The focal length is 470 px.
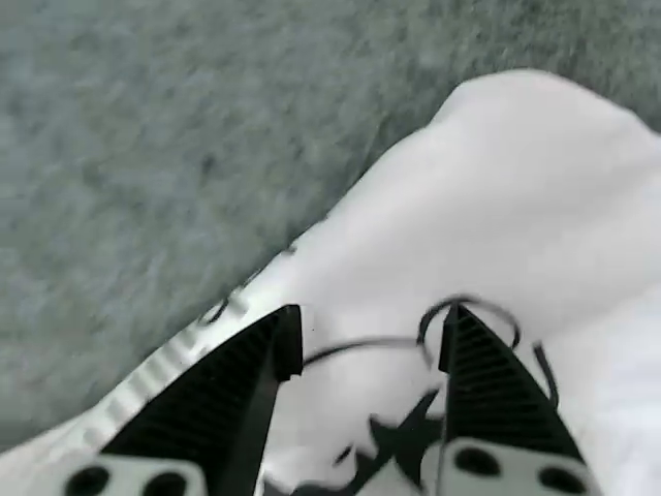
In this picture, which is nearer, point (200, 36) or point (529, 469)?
point (529, 469)

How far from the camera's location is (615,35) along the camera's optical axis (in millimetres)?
157

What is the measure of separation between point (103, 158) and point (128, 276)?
0.133 feet

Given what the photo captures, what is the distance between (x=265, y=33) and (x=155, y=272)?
8.9cm

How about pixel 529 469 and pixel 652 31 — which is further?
pixel 652 31

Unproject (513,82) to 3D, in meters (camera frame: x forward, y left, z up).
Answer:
(0.154, -0.063, 0.052)

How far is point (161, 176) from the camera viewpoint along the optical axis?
16.0cm

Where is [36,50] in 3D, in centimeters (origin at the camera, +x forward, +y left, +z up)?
(15.0, 9.0, 6.1)

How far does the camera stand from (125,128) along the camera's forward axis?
0.157 metres

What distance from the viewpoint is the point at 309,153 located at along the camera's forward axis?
0.158 metres

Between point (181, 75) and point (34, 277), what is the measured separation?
0.278ft

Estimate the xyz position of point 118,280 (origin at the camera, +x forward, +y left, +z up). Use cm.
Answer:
(16.4, 7.0, -1.3)

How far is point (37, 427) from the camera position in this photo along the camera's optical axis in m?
0.168

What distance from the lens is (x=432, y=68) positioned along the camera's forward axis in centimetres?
15.4

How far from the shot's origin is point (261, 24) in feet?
0.505

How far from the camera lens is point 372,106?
0.507 feet

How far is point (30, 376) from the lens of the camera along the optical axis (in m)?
0.167

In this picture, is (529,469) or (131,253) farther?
(131,253)

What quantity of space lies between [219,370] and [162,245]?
0.074m

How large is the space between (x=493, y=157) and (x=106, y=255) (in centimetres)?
13.1

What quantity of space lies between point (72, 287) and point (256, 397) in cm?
9.9
